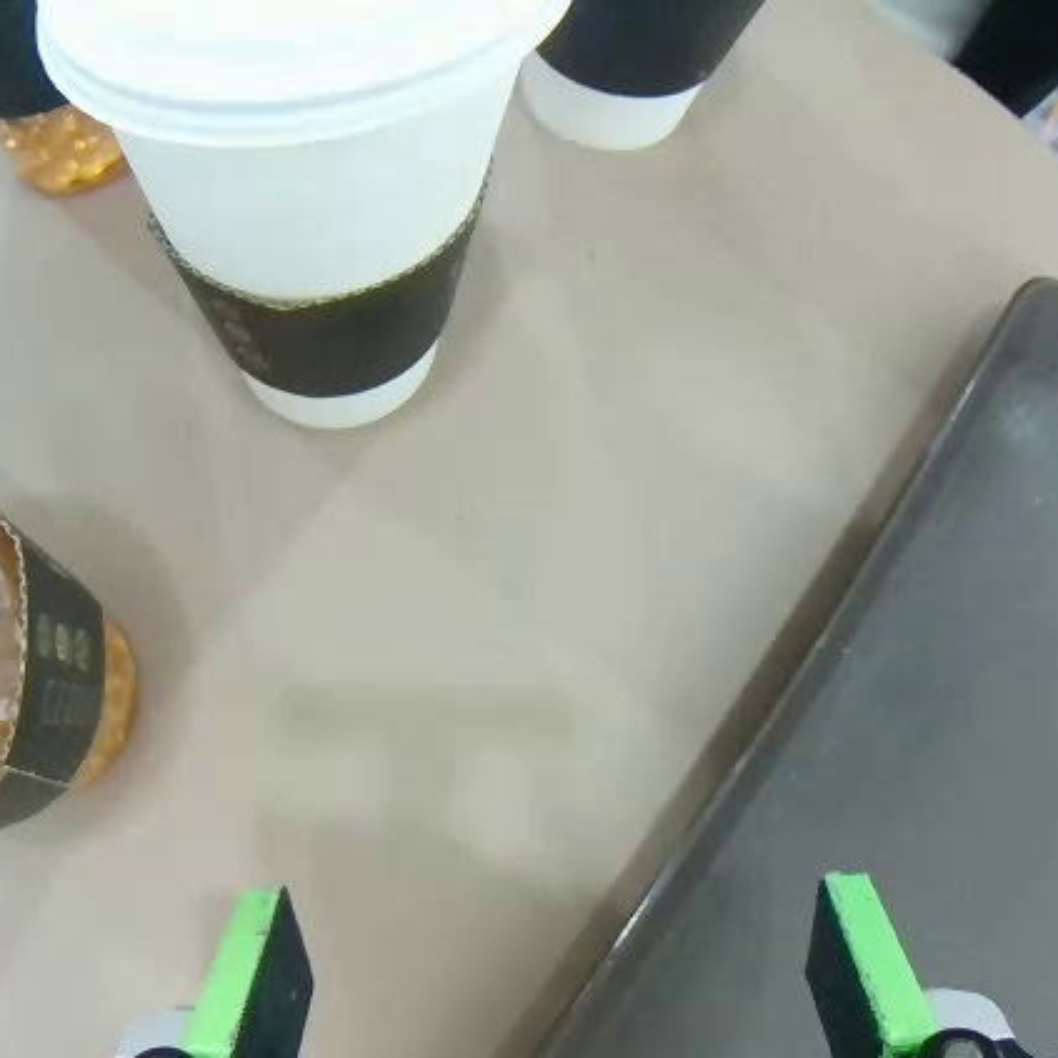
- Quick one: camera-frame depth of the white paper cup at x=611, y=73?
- About 24.2 centimetres from the camera.
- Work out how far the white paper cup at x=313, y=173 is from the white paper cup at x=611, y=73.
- Looks like 16.5 centimetres.
